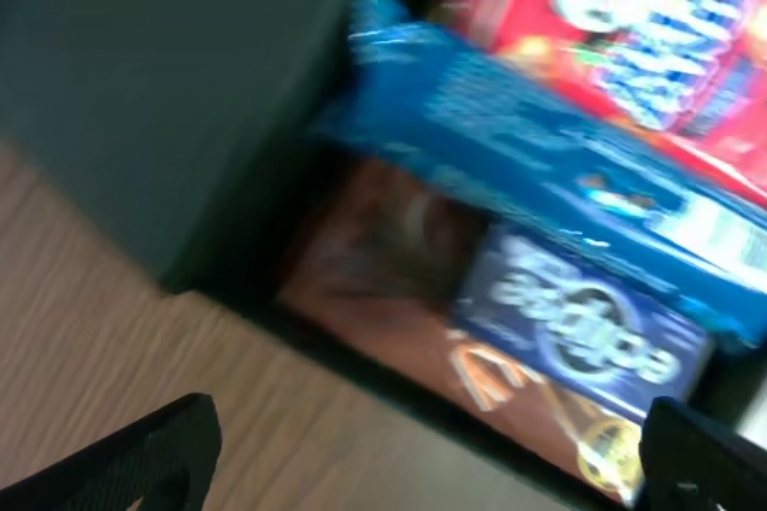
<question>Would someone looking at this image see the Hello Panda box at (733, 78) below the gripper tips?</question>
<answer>No.</answer>
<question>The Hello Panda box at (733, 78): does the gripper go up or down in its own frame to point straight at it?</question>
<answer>It's up.</answer>
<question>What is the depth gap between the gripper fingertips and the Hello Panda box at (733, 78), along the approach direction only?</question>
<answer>Approximately 8.5 cm.</answer>
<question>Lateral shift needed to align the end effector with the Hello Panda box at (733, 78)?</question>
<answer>Around 9.8 cm to the right.</answer>
